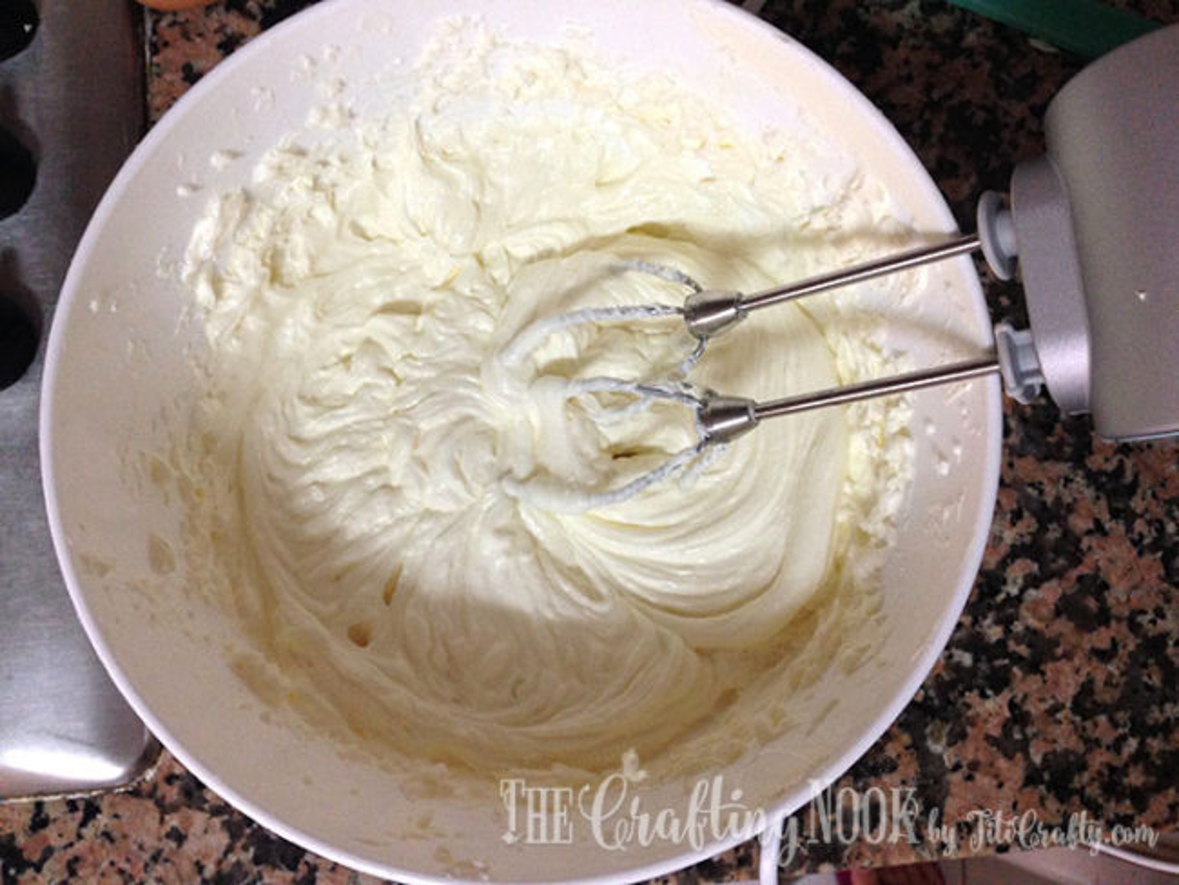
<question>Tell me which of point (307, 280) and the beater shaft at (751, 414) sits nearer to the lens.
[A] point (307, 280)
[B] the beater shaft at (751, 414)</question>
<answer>[B]</answer>
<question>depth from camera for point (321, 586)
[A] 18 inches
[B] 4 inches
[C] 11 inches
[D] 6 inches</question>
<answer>[A]</answer>
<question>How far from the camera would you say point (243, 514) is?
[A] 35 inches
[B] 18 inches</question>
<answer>[B]</answer>
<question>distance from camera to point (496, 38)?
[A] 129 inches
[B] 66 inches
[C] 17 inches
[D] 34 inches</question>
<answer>[C]</answer>
